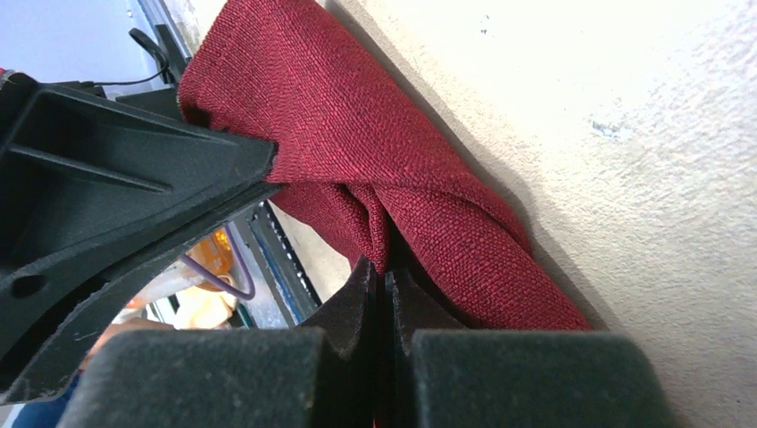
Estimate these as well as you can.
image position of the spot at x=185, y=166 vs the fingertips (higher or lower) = higher
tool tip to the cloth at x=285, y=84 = 7.1 cm
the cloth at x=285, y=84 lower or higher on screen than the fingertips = higher
